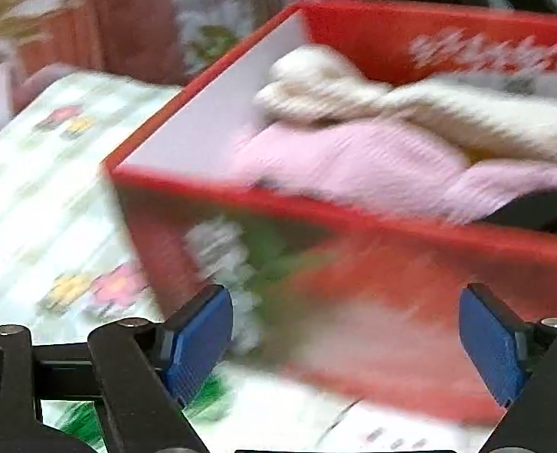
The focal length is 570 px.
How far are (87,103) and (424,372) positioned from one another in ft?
1.638

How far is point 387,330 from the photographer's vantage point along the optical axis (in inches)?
9.32

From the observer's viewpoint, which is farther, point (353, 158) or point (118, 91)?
point (118, 91)

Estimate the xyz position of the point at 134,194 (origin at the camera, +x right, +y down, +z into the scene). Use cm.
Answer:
(-6.6, -1.4, 25.6)

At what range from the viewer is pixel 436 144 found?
0.294m

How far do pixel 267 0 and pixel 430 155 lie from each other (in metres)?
0.668

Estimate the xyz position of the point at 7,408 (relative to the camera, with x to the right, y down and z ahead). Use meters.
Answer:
(-0.037, 0.025, 0.069)

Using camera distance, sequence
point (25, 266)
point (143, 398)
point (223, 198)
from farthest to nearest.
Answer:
point (25, 266), point (223, 198), point (143, 398)

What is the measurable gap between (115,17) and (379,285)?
24.21 inches

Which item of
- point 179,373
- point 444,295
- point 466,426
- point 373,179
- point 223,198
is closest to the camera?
point 179,373

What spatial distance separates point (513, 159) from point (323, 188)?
105 mm

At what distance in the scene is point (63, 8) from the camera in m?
0.635

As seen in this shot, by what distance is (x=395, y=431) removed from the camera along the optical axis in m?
0.273

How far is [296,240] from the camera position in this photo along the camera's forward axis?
0.225m

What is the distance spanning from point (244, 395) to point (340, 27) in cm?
26.4

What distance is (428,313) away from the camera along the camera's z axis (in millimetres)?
219

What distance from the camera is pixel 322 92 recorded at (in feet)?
1.099

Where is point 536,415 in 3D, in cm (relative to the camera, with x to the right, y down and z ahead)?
(3.3, 2.5, 6.6)

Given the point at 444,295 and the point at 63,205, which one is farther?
the point at 63,205

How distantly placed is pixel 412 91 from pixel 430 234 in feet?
0.490

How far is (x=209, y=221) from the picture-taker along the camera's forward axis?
0.796 ft

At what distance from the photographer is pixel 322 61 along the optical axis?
1.157 feet

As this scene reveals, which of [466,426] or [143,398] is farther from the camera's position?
[466,426]
